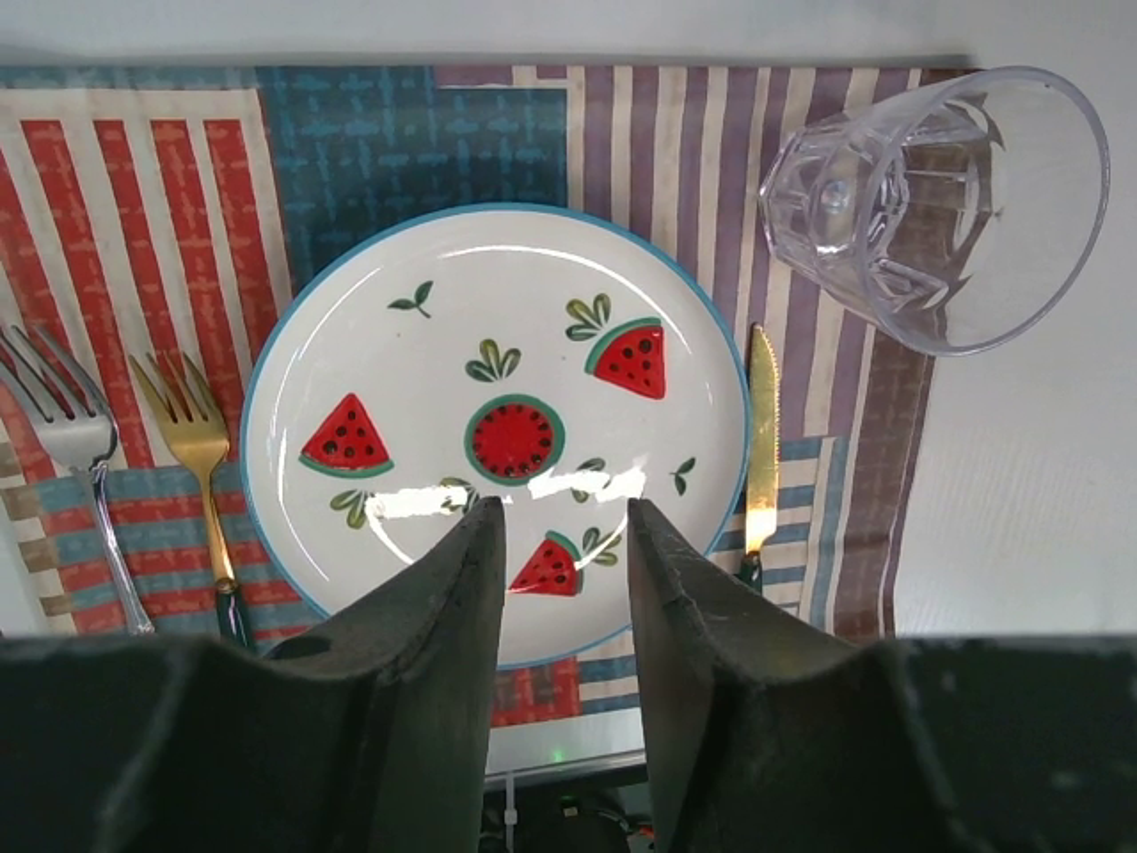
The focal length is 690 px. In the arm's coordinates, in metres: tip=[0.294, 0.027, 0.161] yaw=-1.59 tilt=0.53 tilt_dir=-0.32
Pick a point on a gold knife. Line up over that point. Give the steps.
Gold knife: at (759, 438)
Where the gripper would land: (508, 351)
Error right in the image ≈ 0.115 m
Error up in the image ≈ -0.049 m
Image right, in the arm's axes = (cos(yaw), sin(yaw)) = (cos(-1.59), sin(-1.59)) = (-0.019, -1.000)
Image up, in the arm's axes = (-sin(yaw), cos(yaw)) = (1.000, -0.019)
Move = error right · image right + error up · image up = 0.115 · (-0.019, -1.000) + (-0.049) · (1.000, -0.019) = (-0.051, -0.114) m
New position = tip + move = (0.294, 0.027) + (-0.051, -0.114) = (0.243, -0.087) m
Length of the move = √((-0.051)² + (-0.114)²) = 0.125 m
Already lined up (within 0.02 m)? 0.125 ≥ 0.02, so no
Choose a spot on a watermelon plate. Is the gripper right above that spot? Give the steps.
Watermelon plate: at (496, 438)
Where the gripper would land: (508, 351)
Error right in the image ≈ -0.006 m
Error up in the image ≈ -0.037 m
Image right, in the arm's axes = (cos(yaw), sin(yaw)) = (cos(-1.59), sin(-1.59)) = (-0.019, -1.000)
Image up, in the arm's axes = (-sin(yaw), cos(yaw)) = (1.000, -0.019)
Move = error right · image right + error up · image up = -0.006 · (-0.019, -1.000) + (-0.037) · (1.000, -0.019) = (-0.037, 0.007) m
New position = tip + move = (0.294, 0.027) + (-0.037, 0.007) = (0.257, 0.034) m
Length of the move = √((-0.037)² + 0.007²) = 0.038 m
Lined up (within 0.02 m)? 0.038 ≥ 0.02, so no
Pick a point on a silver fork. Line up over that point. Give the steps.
Silver fork: at (71, 445)
Where the gripper would land: (508, 351)
Error right in the image ≈ -0.167 m
Error up in the image ≈ -0.027 m
Image right, in the arm's axes = (cos(yaw), sin(yaw)) = (cos(-1.59), sin(-1.59)) = (-0.019, -1.000)
Image up, in the arm's axes = (-sin(yaw), cos(yaw)) = (1.000, -0.019)
Move = error right · image right + error up · image up = -0.167 · (-0.019, -1.000) + (-0.027) · (1.000, -0.019) = (-0.024, 0.168) m
New position = tip + move = (0.294, 0.027) + (-0.024, 0.168) = (0.270, 0.195) m
Length of the move = √((-0.024)² + 0.168²) = 0.170 m
Already lined up (within 0.02 m)? 0.170 ≥ 0.02, so no
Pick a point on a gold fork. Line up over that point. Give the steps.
Gold fork: at (185, 445)
Where the gripper would land: (508, 351)
Error right in the image ≈ -0.127 m
Error up in the image ≈ -0.031 m
Image right, in the arm's axes = (cos(yaw), sin(yaw)) = (cos(-1.59), sin(-1.59)) = (-0.019, -1.000)
Image up, in the arm's axes = (-sin(yaw), cos(yaw)) = (1.000, -0.019)
Move = error right · image right + error up · image up = -0.127 · (-0.019, -1.000) + (-0.031) · (1.000, -0.019) = (-0.029, 0.128) m
New position = tip + move = (0.294, 0.027) + (-0.029, 0.128) = (0.265, 0.155) m
Length of the move = √((-0.029)² + 0.128²) = 0.131 m
Already lined up (within 0.02 m)? 0.131 ≥ 0.02, so no
